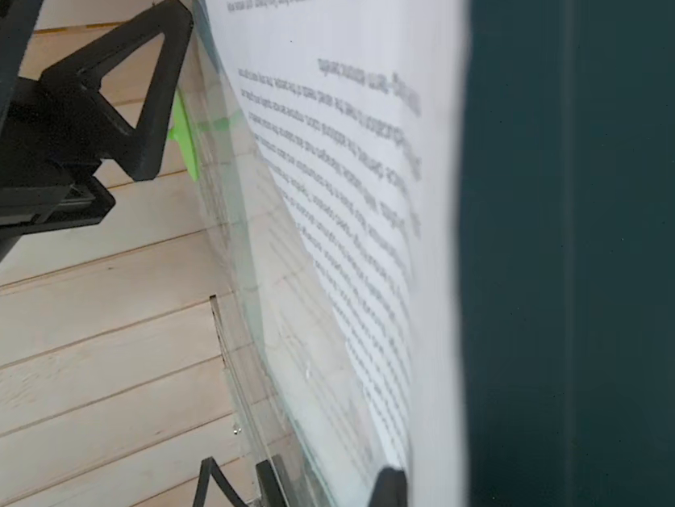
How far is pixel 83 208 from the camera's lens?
262 mm

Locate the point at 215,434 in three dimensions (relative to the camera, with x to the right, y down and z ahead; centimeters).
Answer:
(-13.9, 19.6, 69.3)

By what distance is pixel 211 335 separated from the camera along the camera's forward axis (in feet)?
2.099

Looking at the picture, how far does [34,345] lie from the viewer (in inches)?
22.55

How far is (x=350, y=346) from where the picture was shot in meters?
0.149

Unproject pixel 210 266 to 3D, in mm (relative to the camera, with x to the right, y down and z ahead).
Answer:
(-132, 9, 608)

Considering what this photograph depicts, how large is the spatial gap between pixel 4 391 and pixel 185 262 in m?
0.196

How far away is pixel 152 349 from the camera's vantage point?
61.8cm

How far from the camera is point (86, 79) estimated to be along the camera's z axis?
261 millimetres

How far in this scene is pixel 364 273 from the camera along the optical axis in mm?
122

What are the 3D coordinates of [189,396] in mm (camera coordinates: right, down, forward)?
(-163, 146, 659)

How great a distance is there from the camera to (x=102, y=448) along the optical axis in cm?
64.3

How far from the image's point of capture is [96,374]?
607 mm
